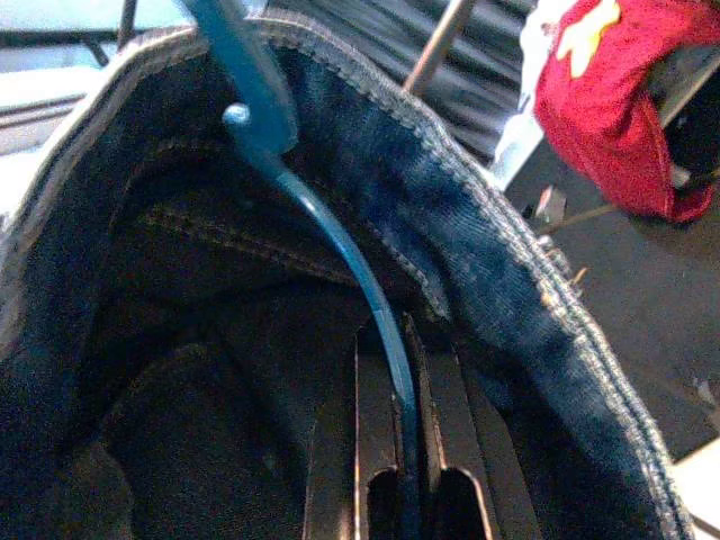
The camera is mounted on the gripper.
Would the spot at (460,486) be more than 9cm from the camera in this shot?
No.
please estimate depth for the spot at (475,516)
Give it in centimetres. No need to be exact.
About 6cm.
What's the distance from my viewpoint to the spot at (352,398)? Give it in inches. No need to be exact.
About 3in.
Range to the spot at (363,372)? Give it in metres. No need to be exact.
About 0.08m.
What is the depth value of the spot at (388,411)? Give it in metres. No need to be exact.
About 0.07m.
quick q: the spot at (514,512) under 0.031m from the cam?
No.
